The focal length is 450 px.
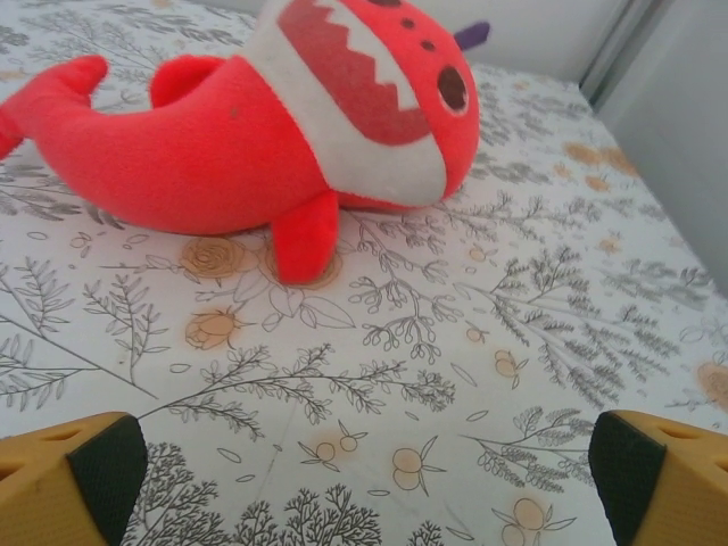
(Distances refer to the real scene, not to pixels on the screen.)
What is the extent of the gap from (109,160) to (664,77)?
0.508 m

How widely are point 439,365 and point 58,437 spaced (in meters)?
0.146

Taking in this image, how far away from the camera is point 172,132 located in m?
0.174

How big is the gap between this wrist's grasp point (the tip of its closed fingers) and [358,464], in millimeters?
76

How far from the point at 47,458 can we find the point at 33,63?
0.977 ft

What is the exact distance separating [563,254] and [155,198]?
0.221 meters

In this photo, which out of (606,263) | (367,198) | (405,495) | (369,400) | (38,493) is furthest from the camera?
(606,263)

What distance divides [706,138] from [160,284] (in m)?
0.466

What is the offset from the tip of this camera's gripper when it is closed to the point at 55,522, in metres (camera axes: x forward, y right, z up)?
(-0.024, -0.049, -0.005)

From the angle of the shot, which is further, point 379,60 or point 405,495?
point 379,60

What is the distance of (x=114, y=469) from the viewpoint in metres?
0.084

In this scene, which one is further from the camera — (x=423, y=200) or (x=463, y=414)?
(x=423, y=200)

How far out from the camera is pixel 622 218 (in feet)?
1.005

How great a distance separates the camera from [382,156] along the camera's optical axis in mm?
195

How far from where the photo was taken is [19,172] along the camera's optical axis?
0.214 metres

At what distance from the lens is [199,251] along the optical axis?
20.7 cm

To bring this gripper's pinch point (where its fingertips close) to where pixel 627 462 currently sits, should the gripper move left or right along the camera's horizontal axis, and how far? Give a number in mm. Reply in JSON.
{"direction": "right", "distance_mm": 48}

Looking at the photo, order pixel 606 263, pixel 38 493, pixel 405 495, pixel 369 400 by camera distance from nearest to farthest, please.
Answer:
pixel 38 493 → pixel 405 495 → pixel 369 400 → pixel 606 263

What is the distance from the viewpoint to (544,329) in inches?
8.80

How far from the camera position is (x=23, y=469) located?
0.069 metres

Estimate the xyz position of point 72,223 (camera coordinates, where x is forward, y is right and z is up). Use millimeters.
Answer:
(201, -133, 22)

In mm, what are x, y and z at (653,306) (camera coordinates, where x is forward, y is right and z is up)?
(253, 164, -20)

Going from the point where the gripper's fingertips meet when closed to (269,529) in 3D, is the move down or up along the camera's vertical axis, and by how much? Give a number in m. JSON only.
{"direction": "down", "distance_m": 0.048}

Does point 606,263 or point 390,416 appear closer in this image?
point 390,416

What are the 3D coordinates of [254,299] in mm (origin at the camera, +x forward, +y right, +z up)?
(196, -49, -12)

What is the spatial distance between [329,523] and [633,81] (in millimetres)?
505

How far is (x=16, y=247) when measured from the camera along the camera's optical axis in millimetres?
187
